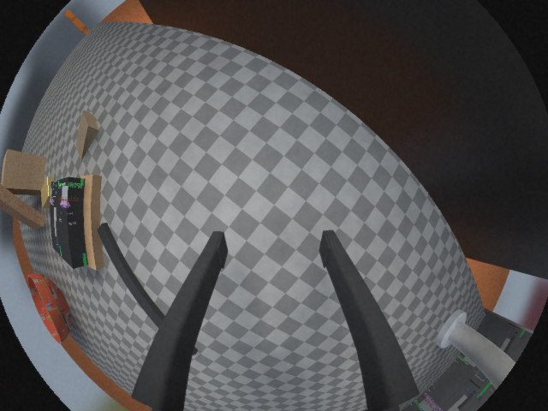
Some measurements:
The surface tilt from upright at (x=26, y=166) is 0°.
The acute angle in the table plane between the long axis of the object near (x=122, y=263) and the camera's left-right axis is 54°.
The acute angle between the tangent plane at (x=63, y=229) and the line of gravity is 82°.
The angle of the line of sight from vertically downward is 2°.
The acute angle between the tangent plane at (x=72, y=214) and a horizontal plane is 81°.
